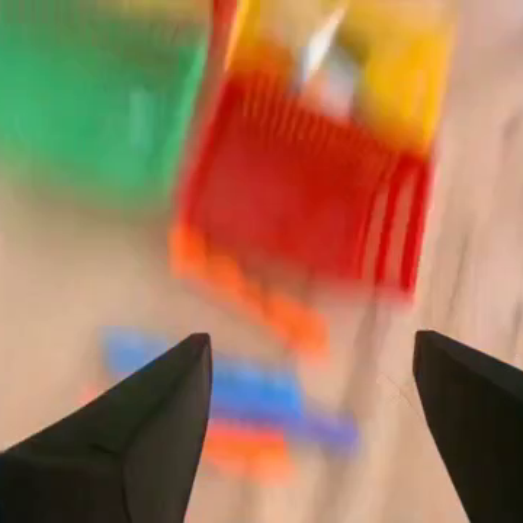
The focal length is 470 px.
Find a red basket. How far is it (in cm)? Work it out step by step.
Location: (307, 193)
Edge pixels: (288, 264), (343, 122)
Span in pixels = √((343 - 288)² + (264 - 122)²) = 152 px
Actual span ≈ 10.4 cm
Distance from the camera = focal length × actual span / span in pixels = 470 × 10.4 / 152 = 32.2 cm
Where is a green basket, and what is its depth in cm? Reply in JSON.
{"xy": [51, 84], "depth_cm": 28.6}
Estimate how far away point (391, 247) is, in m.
0.309
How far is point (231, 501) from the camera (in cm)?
26.5
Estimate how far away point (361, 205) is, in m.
0.340
